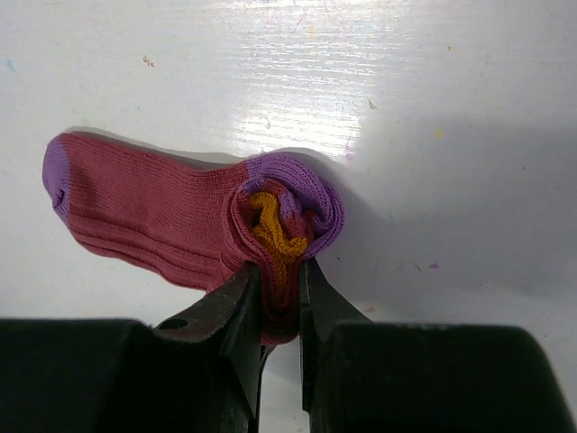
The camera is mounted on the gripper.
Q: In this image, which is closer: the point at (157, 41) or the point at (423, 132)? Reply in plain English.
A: The point at (423, 132) sits closer.
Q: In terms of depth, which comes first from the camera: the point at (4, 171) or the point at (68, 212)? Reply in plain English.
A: The point at (68, 212) is the nearer one.
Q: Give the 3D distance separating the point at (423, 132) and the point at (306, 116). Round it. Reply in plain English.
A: Best guess: 4 centimetres.
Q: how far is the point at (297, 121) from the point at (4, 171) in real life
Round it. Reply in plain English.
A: Roughly 25 centimetres in a straight line.
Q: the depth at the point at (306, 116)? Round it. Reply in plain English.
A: It's roughly 13 centimetres from the lens.
